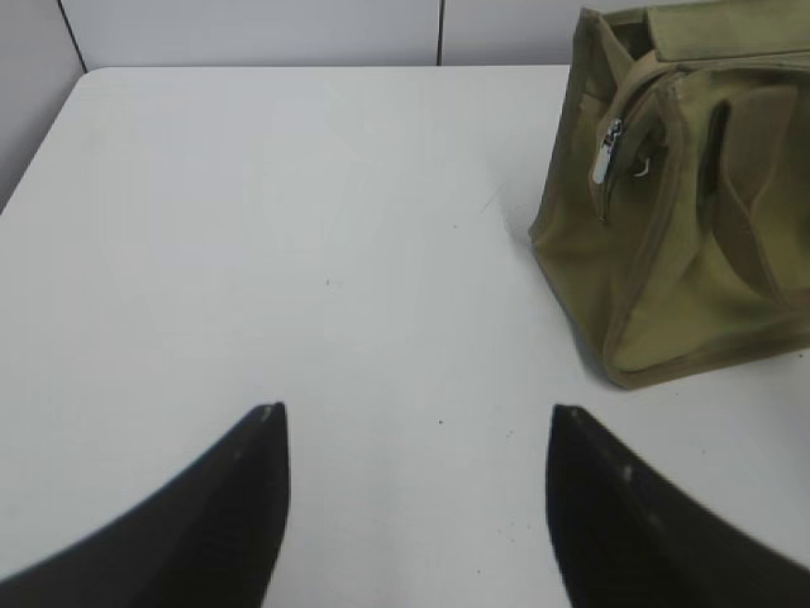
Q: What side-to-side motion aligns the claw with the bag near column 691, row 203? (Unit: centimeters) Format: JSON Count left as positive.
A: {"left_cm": -14.3}
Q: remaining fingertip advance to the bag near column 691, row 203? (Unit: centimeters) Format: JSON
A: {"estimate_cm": 21.5}
